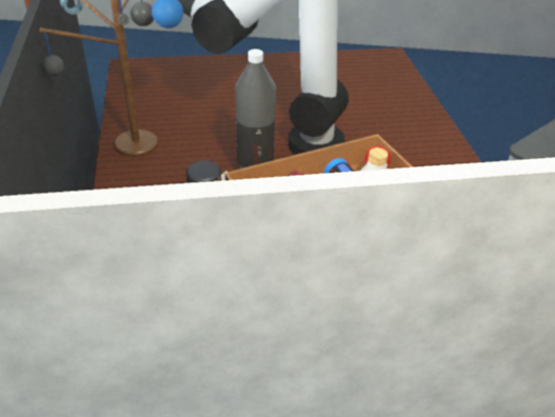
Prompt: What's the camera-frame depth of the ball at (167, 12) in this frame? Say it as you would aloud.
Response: one hundred twenty-nine centimetres

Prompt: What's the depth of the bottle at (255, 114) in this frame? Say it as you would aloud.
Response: one hundred thirty-one centimetres

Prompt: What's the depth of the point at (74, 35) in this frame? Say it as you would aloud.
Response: one hundred twenty-nine centimetres

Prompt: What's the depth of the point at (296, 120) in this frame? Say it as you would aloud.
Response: one hundred forty-seven centimetres

